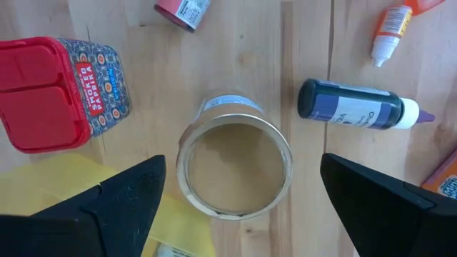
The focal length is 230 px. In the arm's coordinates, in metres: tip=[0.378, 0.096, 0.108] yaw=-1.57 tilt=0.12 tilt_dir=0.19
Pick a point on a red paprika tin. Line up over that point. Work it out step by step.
Red paprika tin: at (66, 102)
Where the gripper would land: (249, 161)
Error right in the image ≈ -0.104 m
Error up in the image ≈ 0.025 m
Image right, in the arm's axes = (cos(yaw), sin(yaw)) = (cos(-1.57), sin(-1.57)) = (0.001, -1.000)
Image up, in the arm's axes = (-sin(yaw), cos(yaw)) = (1.000, 0.001)
Move = error right × image right + error up × image up = -0.104 × (0.001, -1.000) + 0.025 × (1.000, 0.001) = (0.025, 0.104) m
Goal = tip + move = (0.378, 0.096) + (0.025, 0.104) = (0.403, 0.200) m
Distance to move = √(0.025² + 0.104²) = 0.107 m
Lined up already (within 0.02 m)? 0.107 ≥ 0.02, so no
